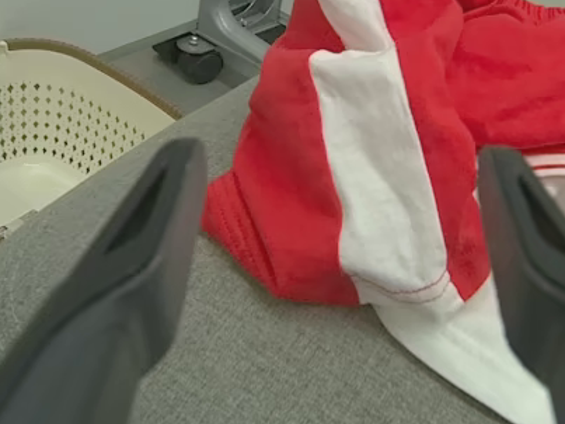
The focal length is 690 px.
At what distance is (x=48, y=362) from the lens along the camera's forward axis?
0.232 ft

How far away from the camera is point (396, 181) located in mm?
229

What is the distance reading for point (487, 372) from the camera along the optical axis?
23.5 cm

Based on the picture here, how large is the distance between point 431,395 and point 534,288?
0.170 meters

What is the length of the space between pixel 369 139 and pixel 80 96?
548 millimetres

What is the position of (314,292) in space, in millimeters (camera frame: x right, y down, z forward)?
(11, 27, 239)

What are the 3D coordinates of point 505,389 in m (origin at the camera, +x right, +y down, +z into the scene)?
(0.075, 0.059, 0.233)

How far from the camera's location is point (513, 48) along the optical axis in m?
0.280

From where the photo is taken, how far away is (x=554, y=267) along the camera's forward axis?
0.077 m

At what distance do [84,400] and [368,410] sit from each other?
0.177 m

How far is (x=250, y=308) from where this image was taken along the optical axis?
25.6 centimetres

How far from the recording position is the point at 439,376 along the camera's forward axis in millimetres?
242

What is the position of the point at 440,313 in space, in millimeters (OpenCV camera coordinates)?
(55, 35, 238)

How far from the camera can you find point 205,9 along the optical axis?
37.17 inches

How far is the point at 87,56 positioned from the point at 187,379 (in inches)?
20.71

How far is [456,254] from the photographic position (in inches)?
9.09
